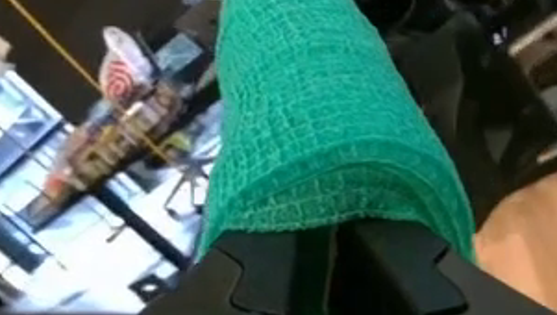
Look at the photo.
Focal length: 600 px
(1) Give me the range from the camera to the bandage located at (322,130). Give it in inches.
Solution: Roughly 3.6 inches.
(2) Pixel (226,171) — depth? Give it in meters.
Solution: Pixel (226,171) sits about 0.094 meters away.
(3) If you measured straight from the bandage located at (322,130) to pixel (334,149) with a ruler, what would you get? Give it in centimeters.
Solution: Close to 0.4 centimeters.
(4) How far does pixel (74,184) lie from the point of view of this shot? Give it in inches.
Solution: 100.3 inches from the camera.
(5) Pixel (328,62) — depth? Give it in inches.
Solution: Somewhere near 4.3 inches.
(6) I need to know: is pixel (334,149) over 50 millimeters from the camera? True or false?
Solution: True.
